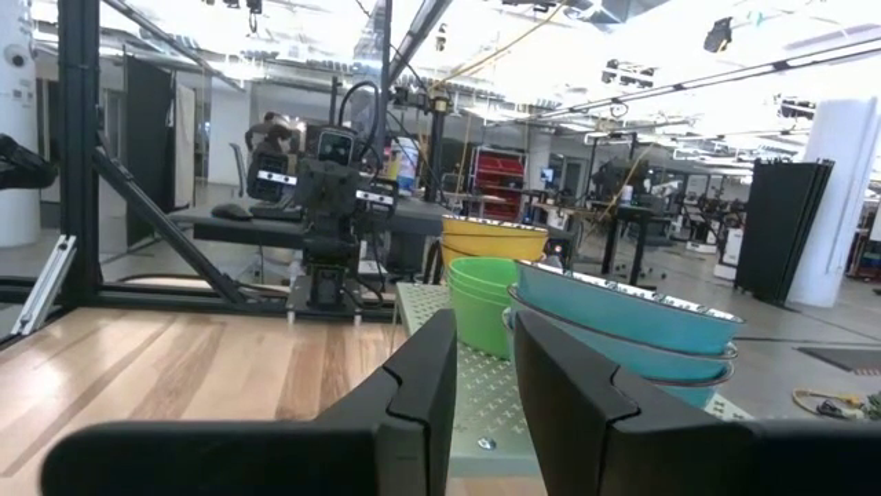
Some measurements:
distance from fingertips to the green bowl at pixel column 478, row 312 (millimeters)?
~228 mm
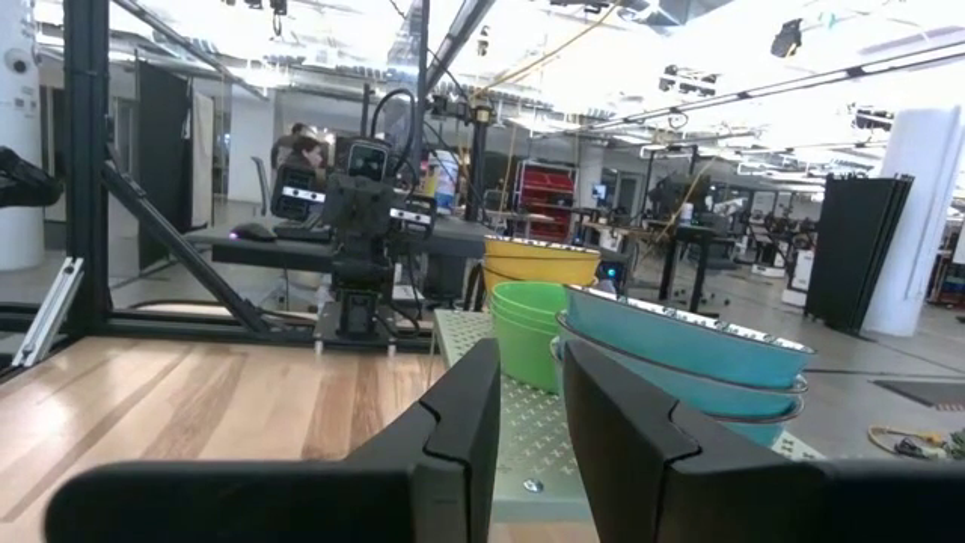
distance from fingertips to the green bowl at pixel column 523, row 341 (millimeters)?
~228 mm
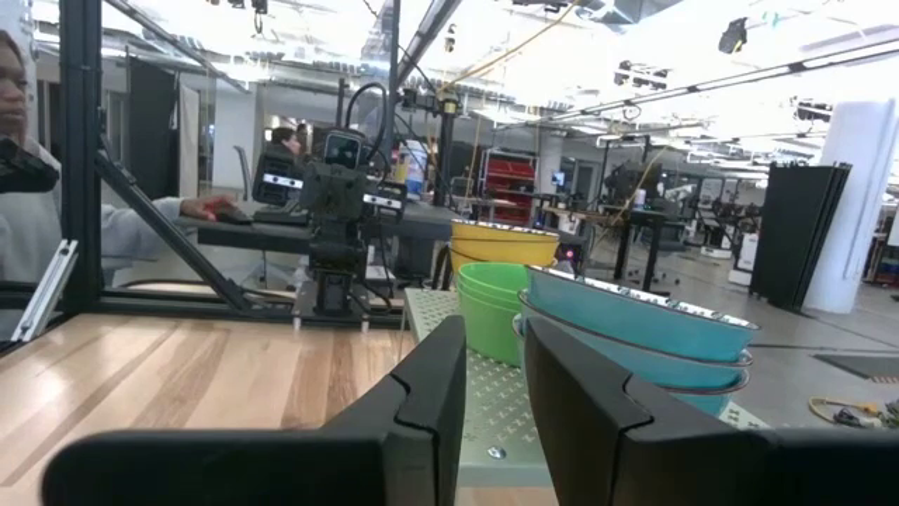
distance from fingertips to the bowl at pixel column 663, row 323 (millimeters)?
~133 mm
